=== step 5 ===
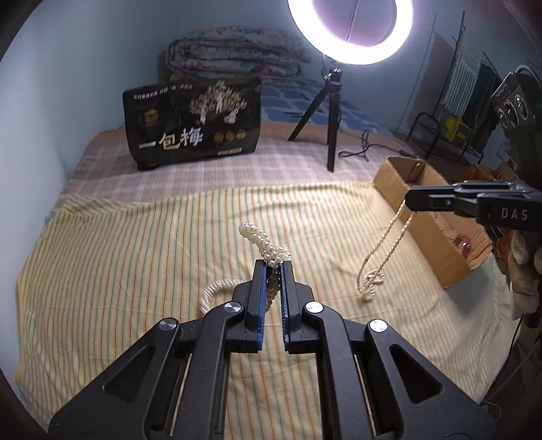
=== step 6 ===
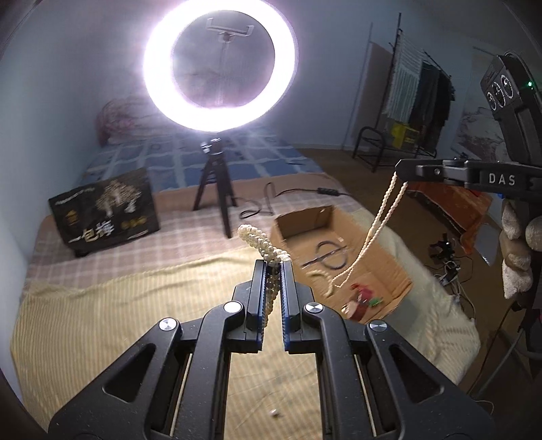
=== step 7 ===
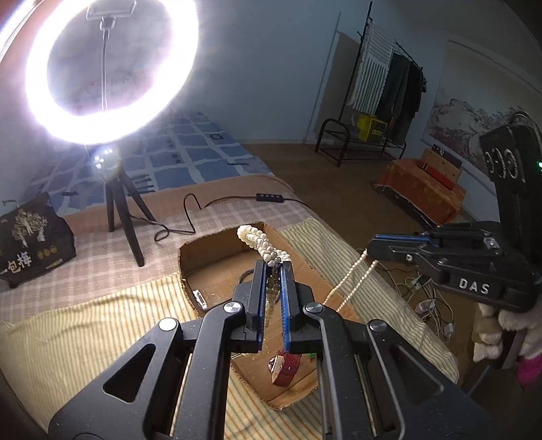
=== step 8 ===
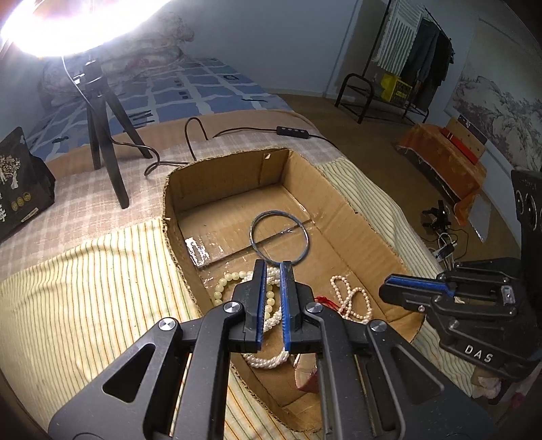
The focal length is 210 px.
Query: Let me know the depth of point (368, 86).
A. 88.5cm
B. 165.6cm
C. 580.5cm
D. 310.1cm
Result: B. 165.6cm
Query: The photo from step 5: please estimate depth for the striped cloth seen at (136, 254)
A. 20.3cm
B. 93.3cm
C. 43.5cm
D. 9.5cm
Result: A. 20.3cm
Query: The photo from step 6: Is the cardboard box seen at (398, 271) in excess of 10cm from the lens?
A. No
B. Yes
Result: B. Yes
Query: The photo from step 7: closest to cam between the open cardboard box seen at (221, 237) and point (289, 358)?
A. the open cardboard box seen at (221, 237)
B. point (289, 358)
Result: B. point (289, 358)
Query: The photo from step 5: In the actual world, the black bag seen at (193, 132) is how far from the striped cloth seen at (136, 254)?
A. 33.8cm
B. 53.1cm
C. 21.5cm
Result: C. 21.5cm
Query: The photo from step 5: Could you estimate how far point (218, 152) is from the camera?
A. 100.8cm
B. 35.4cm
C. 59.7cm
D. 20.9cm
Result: B. 35.4cm
